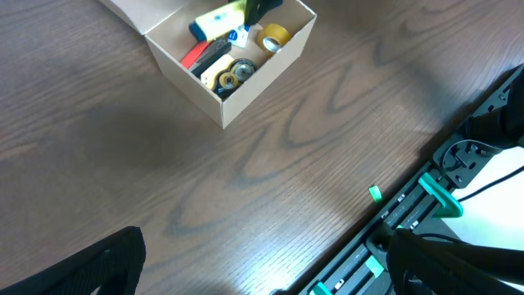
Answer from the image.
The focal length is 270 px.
### Shift needed to aim at the yellow tape roll at 273,36, excluding any forward motion?
Move 1.5 cm to the right and 4.6 cm up.

### What's the left-right separation from the fingertips to the yellow highlighter?
Approximately 4.4 cm to the left.

### How far must the end effector move forward until its tips are level with the yellow highlighter?
It's 23.6 cm.

### image from the wrist: is it up or down to get on the yellow highlighter
Needs to go up.

### how far ahead along the gripper direction is the yellow tape roll at 273,36
Approximately 37.4 cm.

